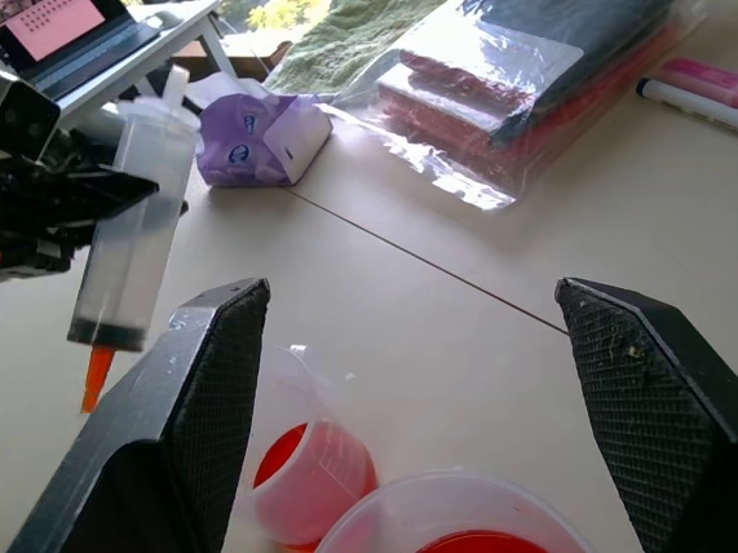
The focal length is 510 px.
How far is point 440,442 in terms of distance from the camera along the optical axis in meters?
0.28

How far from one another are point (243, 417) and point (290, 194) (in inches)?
17.01

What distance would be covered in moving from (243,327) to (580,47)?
390 millimetres

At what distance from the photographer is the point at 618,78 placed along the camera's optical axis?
0.41 metres

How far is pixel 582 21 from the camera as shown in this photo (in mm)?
397

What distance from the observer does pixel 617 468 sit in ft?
0.27

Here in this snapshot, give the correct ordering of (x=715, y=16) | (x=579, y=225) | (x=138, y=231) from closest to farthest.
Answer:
1. (x=138, y=231)
2. (x=579, y=225)
3. (x=715, y=16)

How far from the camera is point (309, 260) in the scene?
1.389 feet

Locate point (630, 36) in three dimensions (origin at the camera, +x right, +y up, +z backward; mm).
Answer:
(205, 188, -395)

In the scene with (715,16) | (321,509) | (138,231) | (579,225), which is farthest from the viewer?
(715,16)

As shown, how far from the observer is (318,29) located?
2.288 ft

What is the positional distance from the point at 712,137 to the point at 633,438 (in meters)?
0.36

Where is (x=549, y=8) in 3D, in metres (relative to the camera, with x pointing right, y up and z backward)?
(0.152, 0.226, -0.422)

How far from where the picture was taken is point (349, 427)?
308 mm

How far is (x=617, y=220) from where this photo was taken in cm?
33.8

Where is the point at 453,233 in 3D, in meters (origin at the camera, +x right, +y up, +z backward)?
(0.063, 0.033, -0.385)

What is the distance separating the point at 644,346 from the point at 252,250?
415 mm

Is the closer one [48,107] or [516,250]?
[48,107]

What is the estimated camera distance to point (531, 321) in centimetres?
31.2

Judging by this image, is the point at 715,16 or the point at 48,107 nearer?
the point at 48,107

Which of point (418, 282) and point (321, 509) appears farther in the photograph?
point (418, 282)

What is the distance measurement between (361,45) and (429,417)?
20.32 inches

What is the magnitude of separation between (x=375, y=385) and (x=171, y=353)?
26.1 cm
